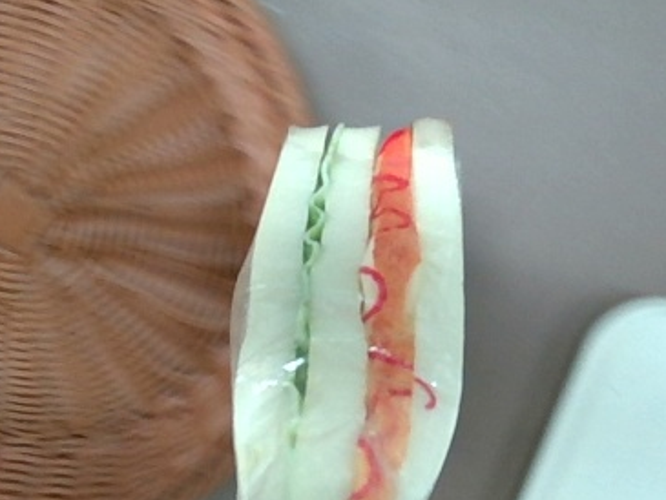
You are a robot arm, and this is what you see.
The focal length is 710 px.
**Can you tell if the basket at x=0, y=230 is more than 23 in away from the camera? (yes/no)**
no

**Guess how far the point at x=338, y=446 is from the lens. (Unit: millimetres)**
122 mm

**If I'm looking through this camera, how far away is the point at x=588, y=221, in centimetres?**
32.3 cm

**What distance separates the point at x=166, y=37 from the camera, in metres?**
0.315 m

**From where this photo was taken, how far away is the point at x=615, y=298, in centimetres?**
32.7 cm

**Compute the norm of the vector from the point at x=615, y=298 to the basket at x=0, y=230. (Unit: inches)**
11.4 in

